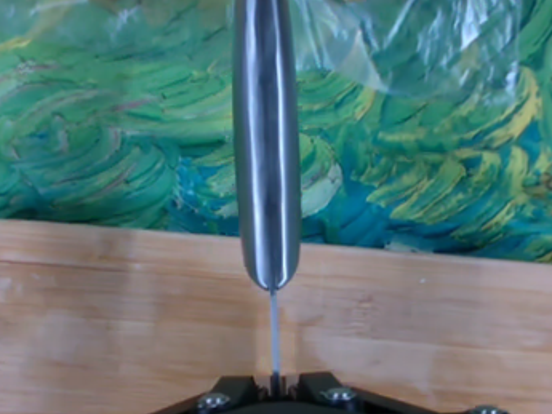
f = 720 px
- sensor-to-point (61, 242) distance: 12.5 in
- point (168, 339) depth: 12.3 in
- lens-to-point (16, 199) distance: 13.0 in
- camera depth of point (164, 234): 12.6 in
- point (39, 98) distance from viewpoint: 13.5 in
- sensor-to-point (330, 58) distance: 14.0 in
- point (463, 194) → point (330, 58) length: 3.5 in
